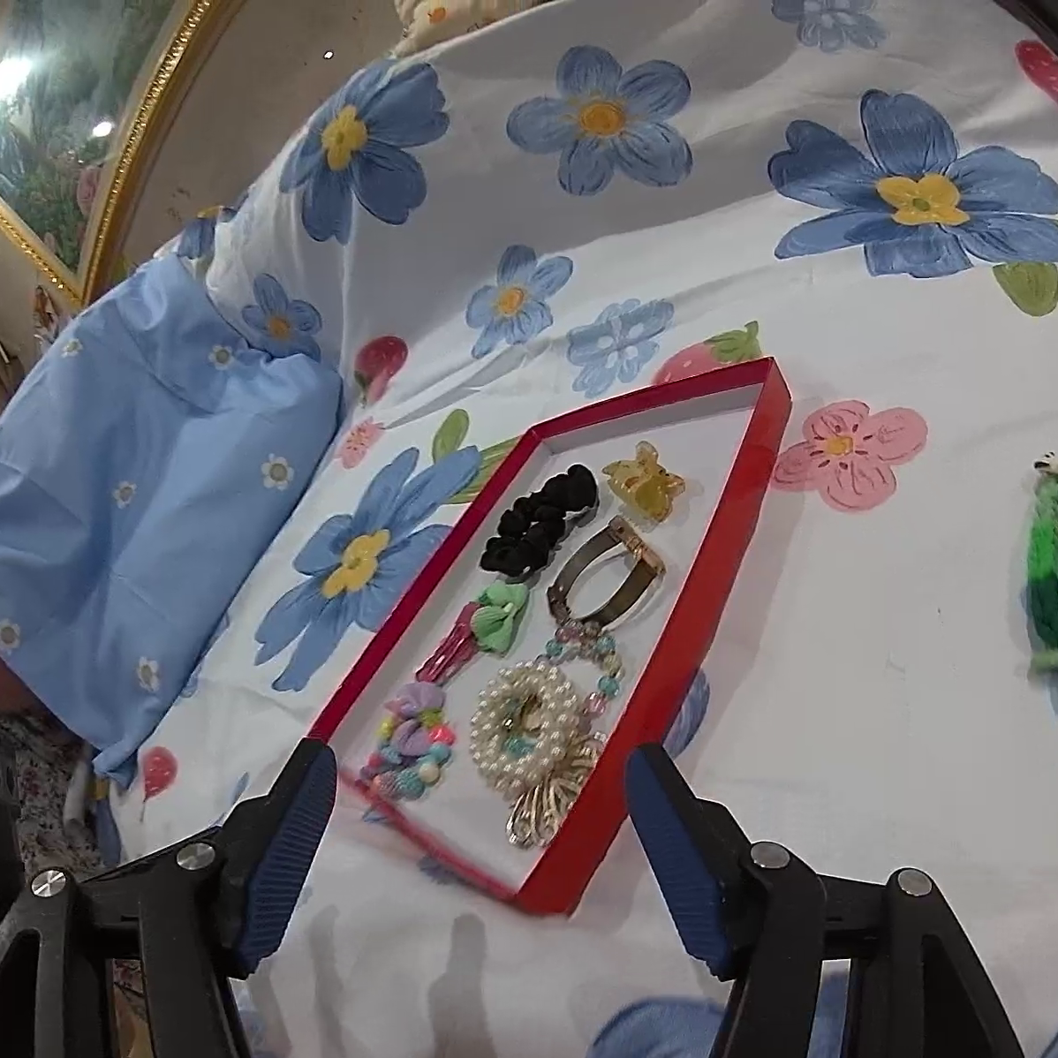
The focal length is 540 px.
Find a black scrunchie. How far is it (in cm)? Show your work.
Location: (539, 517)
Edges: (497, 574), (583, 467)
Span in the image = √((583 − 497)² + (574 − 467)²) = 137 px
Real span ≈ 8.5 cm
Depth = focal length × real span ÷ span in the image = 540 × 8.5 ÷ 137 = 33.5 cm
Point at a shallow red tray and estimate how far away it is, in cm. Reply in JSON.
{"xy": [771, 414], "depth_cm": 23.0}
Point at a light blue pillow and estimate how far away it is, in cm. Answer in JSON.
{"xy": [137, 529], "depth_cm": 68.9}
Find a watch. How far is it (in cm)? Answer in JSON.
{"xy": [603, 570], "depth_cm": 27.5}
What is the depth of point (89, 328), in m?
0.702
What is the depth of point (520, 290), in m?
0.501
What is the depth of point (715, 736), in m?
0.168
